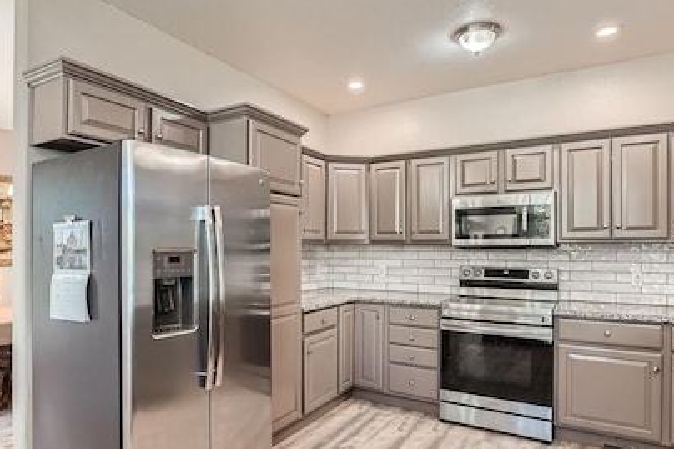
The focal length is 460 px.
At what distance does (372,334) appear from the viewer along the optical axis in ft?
13.2

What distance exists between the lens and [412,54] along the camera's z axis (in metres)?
3.57

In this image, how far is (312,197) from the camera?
422 centimetres

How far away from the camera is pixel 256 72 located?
154 inches

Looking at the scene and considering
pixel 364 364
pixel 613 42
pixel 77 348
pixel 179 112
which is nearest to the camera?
pixel 77 348

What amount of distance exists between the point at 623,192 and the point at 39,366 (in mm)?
3875

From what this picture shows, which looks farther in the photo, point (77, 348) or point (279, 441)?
point (279, 441)

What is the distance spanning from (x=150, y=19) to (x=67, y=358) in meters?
2.15

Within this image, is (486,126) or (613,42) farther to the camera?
(486,126)

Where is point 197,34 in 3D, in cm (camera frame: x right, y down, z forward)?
(-97, -131, 320)

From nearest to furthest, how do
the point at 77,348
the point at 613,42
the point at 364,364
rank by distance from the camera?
the point at 77,348 → the point at 613,42 → the point at 364,364

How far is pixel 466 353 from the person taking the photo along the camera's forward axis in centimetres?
359

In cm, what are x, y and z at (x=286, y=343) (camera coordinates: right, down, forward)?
(-36, 82, 314)

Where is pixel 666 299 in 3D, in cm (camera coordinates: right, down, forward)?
(242, 56, 355)

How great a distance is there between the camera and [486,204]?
389 cm

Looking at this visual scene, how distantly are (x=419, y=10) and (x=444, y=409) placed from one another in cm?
287

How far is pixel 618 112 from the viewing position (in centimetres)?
378

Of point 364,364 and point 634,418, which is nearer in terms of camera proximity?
point 634,418

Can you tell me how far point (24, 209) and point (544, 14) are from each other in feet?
10.5

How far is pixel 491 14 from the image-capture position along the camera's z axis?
299 centimetres

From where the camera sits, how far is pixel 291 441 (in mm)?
3249

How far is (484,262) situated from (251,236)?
2.39 m

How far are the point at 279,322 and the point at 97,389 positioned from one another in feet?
4.30
